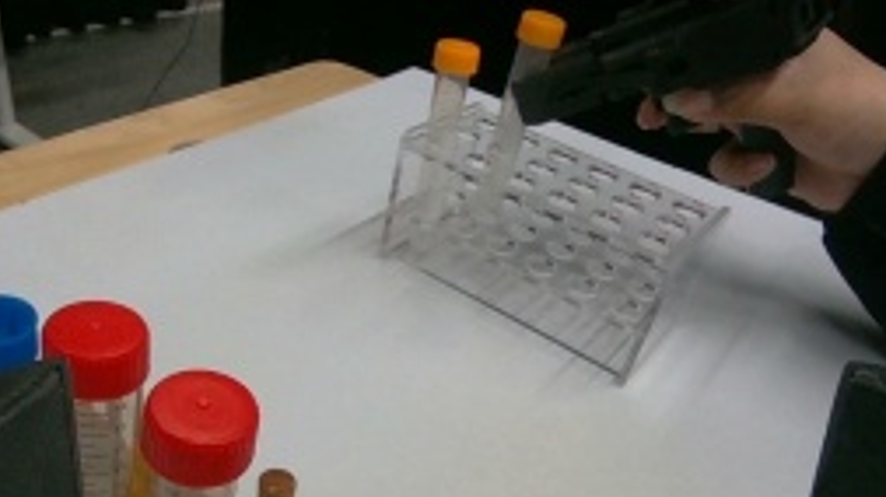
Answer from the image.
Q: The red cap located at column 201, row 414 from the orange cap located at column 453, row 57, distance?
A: 28.1 centimeters
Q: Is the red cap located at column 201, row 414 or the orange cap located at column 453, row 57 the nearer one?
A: the red cap
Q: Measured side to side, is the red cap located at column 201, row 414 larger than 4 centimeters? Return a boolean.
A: false
